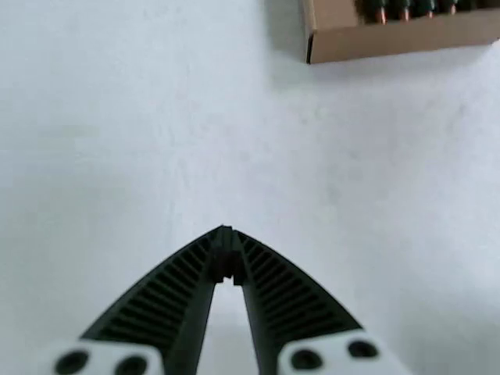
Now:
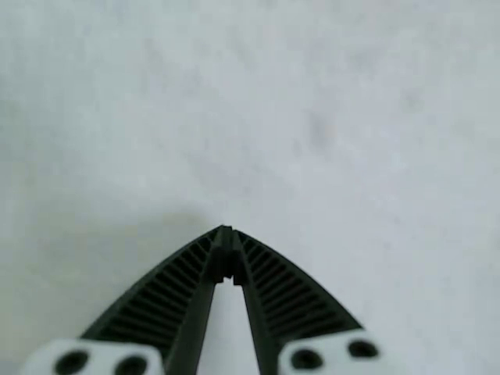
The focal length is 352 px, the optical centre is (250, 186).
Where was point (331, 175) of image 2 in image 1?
[339, 218]
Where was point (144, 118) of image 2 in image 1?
[240, 193]
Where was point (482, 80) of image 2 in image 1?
[420, 162]
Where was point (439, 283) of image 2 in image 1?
[398, 273]
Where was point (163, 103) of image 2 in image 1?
[249, 185]
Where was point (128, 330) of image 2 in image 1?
on the gripper
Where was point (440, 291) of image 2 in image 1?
[398, 277]
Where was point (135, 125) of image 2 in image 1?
[236, 197]
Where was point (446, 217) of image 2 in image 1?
[401, 238]
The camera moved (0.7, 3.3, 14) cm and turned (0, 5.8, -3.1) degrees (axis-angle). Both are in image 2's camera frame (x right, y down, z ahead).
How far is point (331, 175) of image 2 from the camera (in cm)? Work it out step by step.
Match in image 1: (339, 218)
Lens distortion: small
With the camera's turn undone = (339, 218) rotated by (0, -5.8, 3.1) degrees = (300, 221)
Parallax in y = 221 - 175 = 46 px
Pixels from centre = 221 - 186 = 35 px
Depth = (focal length * move down - pixels from centre * move ahead) / parallax = (352 * 3.3 - 35 * 14) / 46 = (1161.6 - 490) / 46 = 671.6 / 46 = 14.6 cm
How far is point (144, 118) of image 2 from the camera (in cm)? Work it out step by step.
Match in image 1: (240, 193)
Lens distortion: small
With the camera's turn undone = (240, 193) rotated by (0, -5.8, 3.1) degrees = (204, 192)
Parallax in y = 192 - 118 = 74 px
Pixels from centre = 192 - 186 = 6 px
Depth = (focal length * move down - pixels from centre * move ahead) / parallax = (352 * 3.3 - 6 * 14) / 74 = (1161.6 - 84) / 74 = 1077.6 / 74 = 14.6 cm
